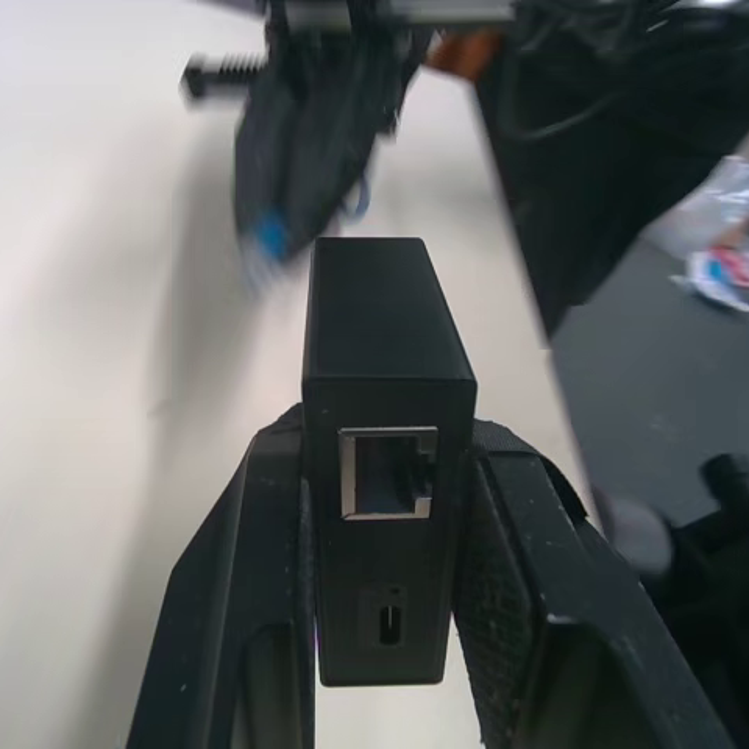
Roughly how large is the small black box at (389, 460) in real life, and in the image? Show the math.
Physical size ≈ 7.3 cm
Opposite edges: (389, 239), (389, 684)
Apparent size = 684 − 239 = 445 px
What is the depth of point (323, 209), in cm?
16.3
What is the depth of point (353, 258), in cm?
10.5
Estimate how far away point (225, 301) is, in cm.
25.5
